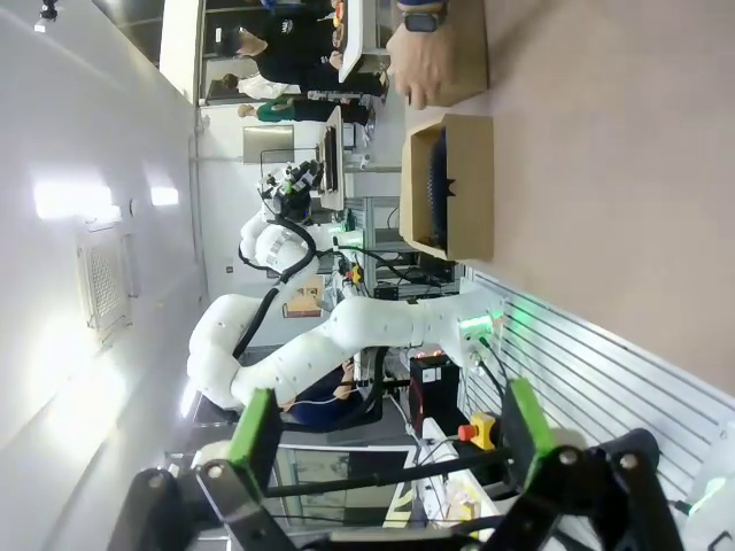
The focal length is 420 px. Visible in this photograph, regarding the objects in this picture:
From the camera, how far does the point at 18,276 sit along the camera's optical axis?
165.3 centimetres

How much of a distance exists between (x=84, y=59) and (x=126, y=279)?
188.6cm

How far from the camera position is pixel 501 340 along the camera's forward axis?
921 millimetres

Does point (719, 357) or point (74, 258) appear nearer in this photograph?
point (719, 357)

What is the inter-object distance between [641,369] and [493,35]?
57.4 centimetres

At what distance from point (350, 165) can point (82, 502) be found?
271.1cm

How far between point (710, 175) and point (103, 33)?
406.0cm

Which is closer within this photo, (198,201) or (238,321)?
(238,321)

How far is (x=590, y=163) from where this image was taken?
419mm

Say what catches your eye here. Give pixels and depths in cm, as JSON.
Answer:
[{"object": "open box", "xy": [465, 184], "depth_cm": 64.7}]

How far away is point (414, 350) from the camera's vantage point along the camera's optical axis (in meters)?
2.69

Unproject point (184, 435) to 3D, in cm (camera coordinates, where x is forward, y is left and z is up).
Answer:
(381.6, 190.9, -157.4)

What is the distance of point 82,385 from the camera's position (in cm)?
216.4

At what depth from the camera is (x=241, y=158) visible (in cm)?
555.1

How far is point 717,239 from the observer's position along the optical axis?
0.26m

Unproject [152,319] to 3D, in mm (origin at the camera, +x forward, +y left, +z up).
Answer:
(3573, 2058, -339)

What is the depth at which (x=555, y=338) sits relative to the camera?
72.9 cm

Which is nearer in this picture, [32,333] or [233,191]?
[32,333]
